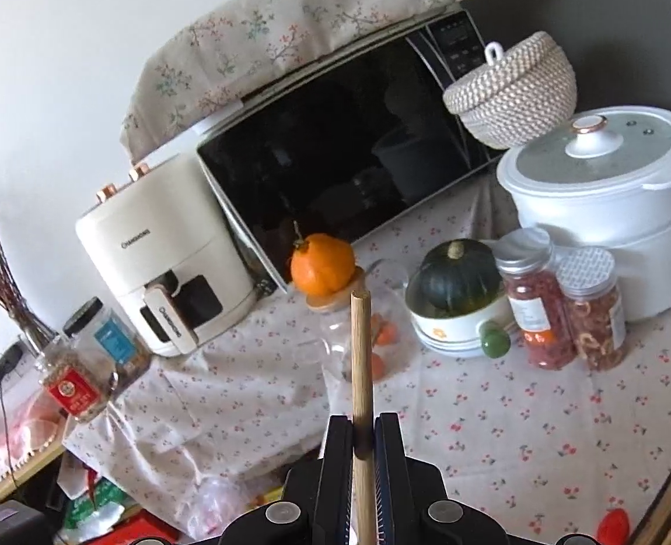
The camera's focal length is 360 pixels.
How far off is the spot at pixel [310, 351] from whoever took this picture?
approx. 28.5 inches
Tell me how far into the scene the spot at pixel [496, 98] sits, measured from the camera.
approx. 17.2 inches
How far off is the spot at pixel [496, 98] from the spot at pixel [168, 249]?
approx. 20.0 inches
